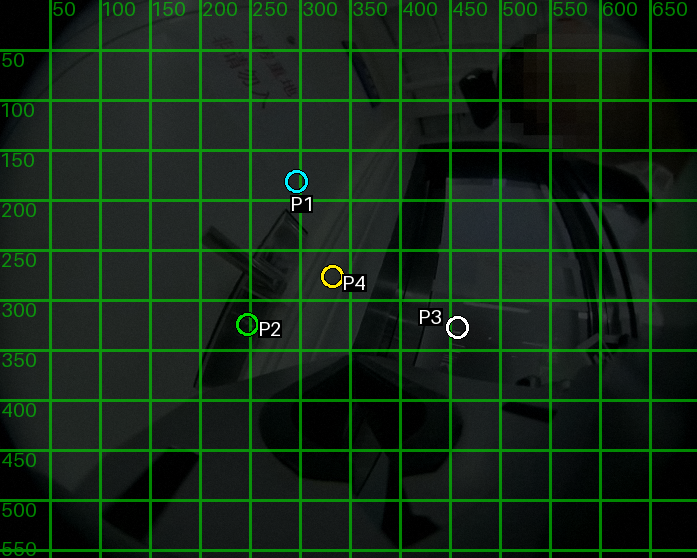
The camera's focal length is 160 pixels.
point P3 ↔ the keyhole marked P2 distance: 621 millimeters
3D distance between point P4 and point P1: 202 millimeters
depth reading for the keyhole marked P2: 239 millimeters
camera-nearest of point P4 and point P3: Point P4
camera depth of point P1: 284 millimeters
